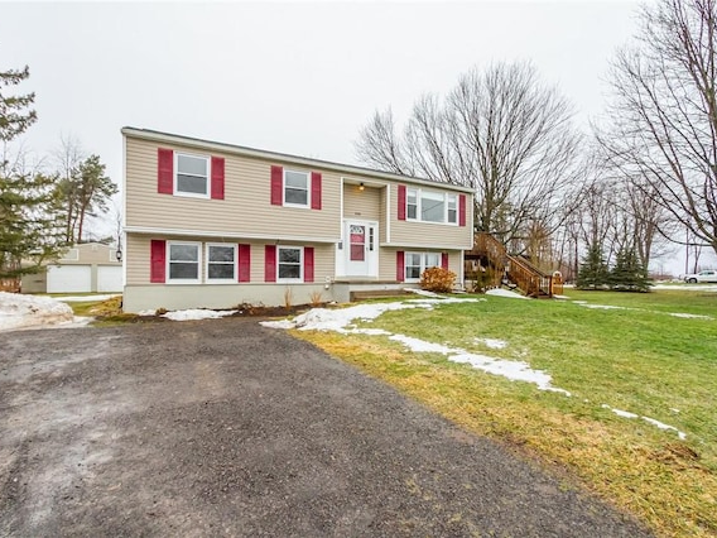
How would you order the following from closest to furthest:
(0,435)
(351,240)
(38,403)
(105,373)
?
(0,435) < (38,403) < (105,373) < (351,240)

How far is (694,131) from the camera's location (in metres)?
15.6

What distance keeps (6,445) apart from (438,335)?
6.36m

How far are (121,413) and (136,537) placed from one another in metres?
2.01

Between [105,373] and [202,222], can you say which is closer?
[105,373]

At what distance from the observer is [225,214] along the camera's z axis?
1111 centimetres

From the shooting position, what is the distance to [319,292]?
13.1m

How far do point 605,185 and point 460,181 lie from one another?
8.09m

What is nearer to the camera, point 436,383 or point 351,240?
point 436,383

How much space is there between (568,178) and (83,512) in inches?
998

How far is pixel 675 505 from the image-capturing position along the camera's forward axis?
2.10 metres

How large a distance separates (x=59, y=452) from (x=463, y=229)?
16260 mm

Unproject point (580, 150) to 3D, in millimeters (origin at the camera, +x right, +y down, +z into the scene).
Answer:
(13579, -7308, 21097)

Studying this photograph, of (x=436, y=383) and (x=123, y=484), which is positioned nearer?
(x=123, y=484)

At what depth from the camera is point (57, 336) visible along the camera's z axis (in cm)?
685

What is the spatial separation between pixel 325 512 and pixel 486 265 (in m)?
17.3

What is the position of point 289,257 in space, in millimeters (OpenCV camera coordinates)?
(-2704, -481, 12726)

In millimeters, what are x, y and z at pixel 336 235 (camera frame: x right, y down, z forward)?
(-923, -1346, 13150)

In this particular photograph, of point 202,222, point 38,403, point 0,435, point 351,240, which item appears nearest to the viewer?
point 0,435

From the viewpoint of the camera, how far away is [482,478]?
2.35 m

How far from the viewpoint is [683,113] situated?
1562cm

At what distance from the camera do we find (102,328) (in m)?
7.85

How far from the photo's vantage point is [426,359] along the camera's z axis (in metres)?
5.40
